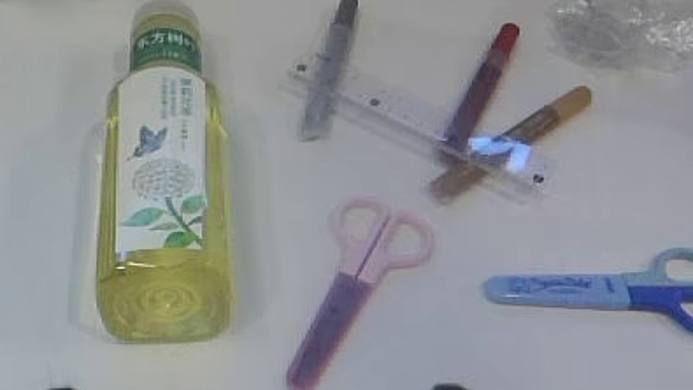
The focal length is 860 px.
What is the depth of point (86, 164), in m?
0.483
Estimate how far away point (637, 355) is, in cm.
41.1
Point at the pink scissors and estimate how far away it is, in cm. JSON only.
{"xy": [369, 255], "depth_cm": 44.3}
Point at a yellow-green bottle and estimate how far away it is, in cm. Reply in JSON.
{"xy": [162, 208], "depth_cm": 38.1}
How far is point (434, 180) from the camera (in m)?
0.477
